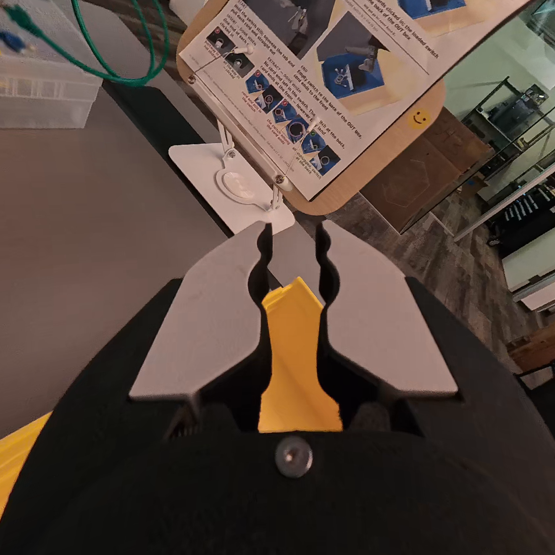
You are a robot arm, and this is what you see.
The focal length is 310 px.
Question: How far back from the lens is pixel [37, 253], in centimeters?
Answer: 32.9 centimeters

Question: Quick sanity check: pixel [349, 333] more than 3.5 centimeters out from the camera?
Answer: Yep

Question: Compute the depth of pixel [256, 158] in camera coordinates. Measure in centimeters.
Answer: 39.5 centimeters

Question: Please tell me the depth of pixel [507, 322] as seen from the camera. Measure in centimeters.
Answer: 293.8 centimeters

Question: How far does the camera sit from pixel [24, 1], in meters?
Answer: 0.415 meters

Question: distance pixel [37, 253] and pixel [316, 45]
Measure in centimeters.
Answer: 39.6 centimeters

